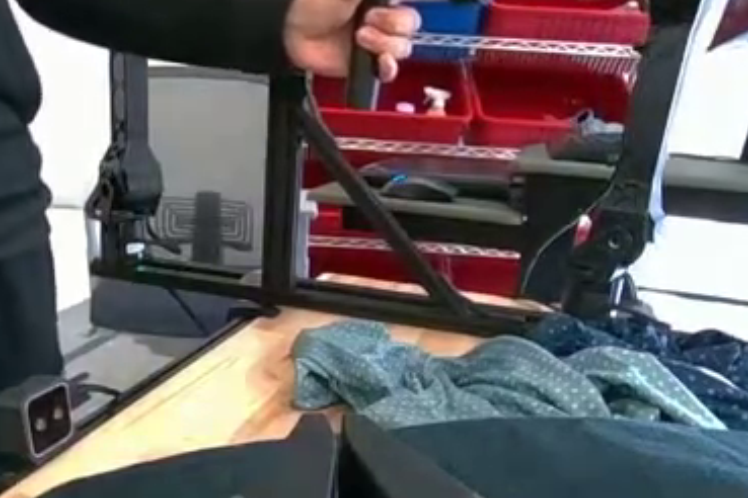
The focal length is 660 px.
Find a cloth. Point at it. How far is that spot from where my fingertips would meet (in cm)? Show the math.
Where the fingertips would meet: pixel (342, 442), depth ≈ 10.9 cm
Cloth: pixel (406, 387), depth ≈ 49.3 cm
Forward = object depth − fingertip depth = 49.3 − 10.9 = 38.4 cm
Right of the fingertips ≈ 8.5 cm
Down from the fingertips ≈ 2.5 cm
Distance = √(forward² + right² + down²) = √(38.4² + 8.5² + 2.5²) = 39.4 cm
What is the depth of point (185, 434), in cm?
47.9
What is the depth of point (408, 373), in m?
0.51
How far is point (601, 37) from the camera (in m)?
2.30
